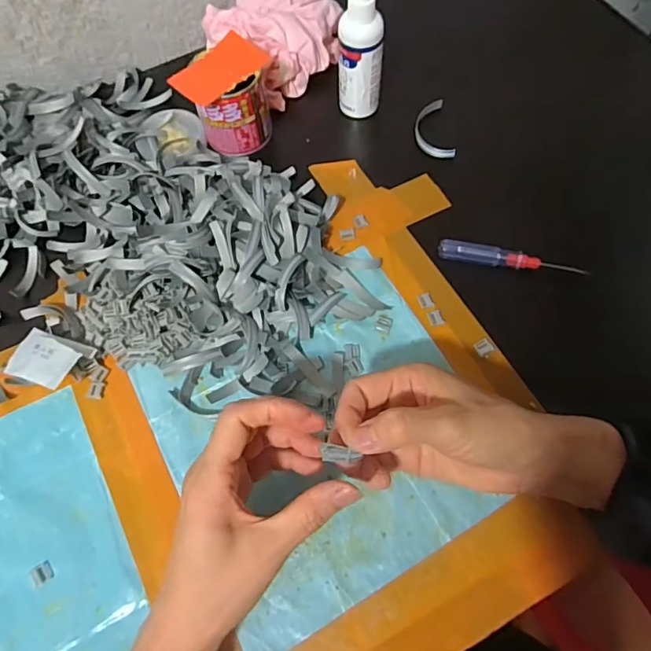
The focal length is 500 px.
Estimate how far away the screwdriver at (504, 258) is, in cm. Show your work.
Edges: (438, 249), (589, 273)
Actual size across the view ~ 12.9 cm
Size in pixels = sqrt((589 - 438)**2 + (273 - 249)**2) = 153 px
Depth = focal length * actual size / size in pixels = 500 * 12.9 / 153 = 42.2 cm
